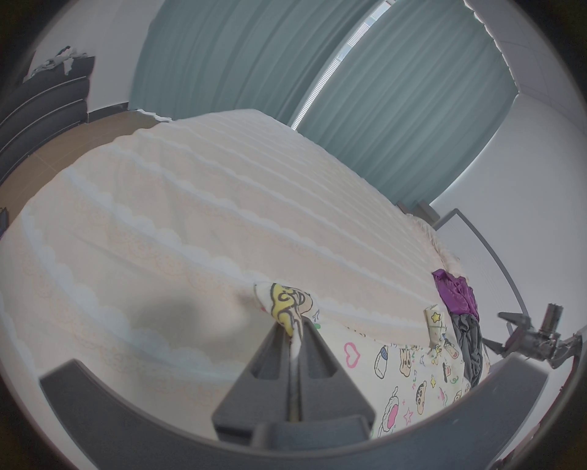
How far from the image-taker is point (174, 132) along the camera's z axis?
0.727 feet

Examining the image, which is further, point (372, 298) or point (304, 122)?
point (304, 122)

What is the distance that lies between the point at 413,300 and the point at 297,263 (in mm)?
302

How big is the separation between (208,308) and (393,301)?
0.275 metres

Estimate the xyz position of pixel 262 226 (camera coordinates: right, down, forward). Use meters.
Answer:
(-0.036, -0.009, 0.186)

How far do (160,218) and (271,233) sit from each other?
4.65 inches

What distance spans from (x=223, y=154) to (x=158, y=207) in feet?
0.569

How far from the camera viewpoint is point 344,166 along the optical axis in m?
0.900

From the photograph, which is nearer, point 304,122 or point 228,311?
point 228,311

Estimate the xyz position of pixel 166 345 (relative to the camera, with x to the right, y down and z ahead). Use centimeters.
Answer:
(-7.8, 6.9, 6.9)

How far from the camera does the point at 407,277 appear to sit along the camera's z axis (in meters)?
0.345

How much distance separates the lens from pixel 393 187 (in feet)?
4.759

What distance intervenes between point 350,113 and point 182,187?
1357 millimetres

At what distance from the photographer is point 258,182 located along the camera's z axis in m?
0.249

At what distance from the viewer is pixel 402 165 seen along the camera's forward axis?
126.8 cm

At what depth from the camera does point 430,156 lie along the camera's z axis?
1154 mm

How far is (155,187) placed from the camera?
136 millimetres

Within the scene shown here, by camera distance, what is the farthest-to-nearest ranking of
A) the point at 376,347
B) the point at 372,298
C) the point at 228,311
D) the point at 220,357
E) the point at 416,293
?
the point at 416,293 > the point at 372,298 > the point at 376,347 > the point at 228,311 > the point at 220,357

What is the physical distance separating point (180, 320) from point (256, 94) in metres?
1.425

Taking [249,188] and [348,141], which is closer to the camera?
[249,188]

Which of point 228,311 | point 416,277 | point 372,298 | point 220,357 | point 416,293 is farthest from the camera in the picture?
point 416,277

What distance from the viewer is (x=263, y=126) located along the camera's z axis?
1.810ft

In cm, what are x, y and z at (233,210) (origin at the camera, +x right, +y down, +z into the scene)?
(-6.9, -2.9, 17.9)
